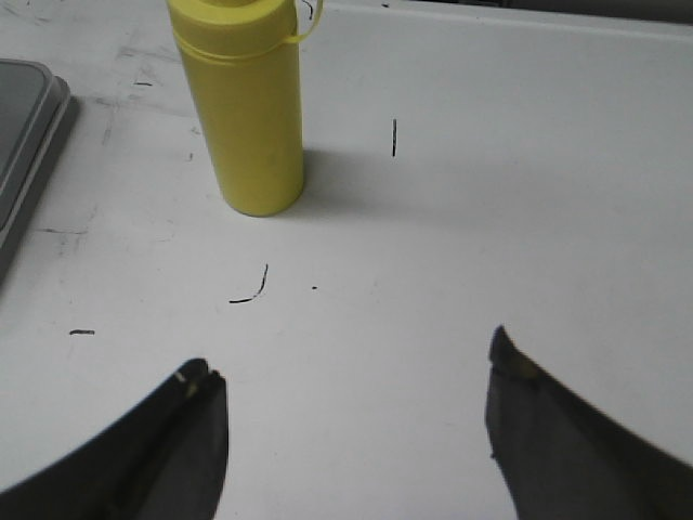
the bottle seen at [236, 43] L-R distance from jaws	left by 5 cm
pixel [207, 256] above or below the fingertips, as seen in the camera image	above
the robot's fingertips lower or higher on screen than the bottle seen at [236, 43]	lower
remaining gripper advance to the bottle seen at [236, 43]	17 cm
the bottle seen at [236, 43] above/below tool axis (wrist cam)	up by 7 cm
